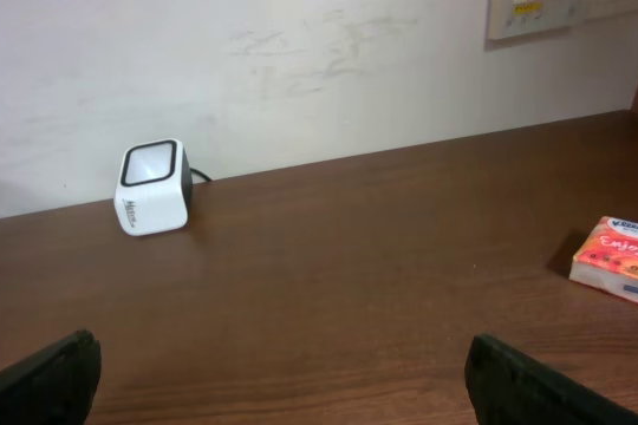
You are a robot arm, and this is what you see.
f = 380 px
> Please estimate how far the red packet lies ahead of the gripper tips along its pointing axis. Answer in cm. Round it.
About 18 centimeters along the axis.
> left or right to line up w/ the red packet?
Easy: right.
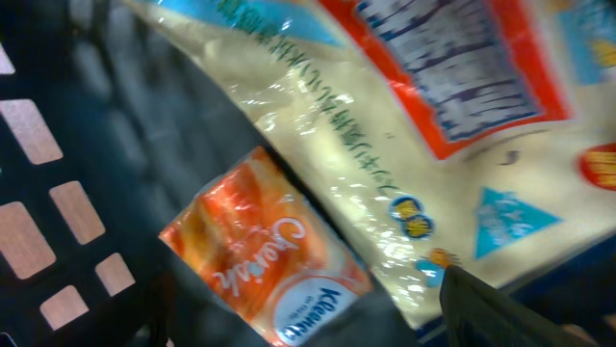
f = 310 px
> Please estimate how far the cream-and-orange packet lies ahead of the gripper tips along its pointing axis. Answer in cm. Round it.
About 3 centimeters along the axis.
> left or right to line up w/ the cream-and-orange packet?
Easy: left.
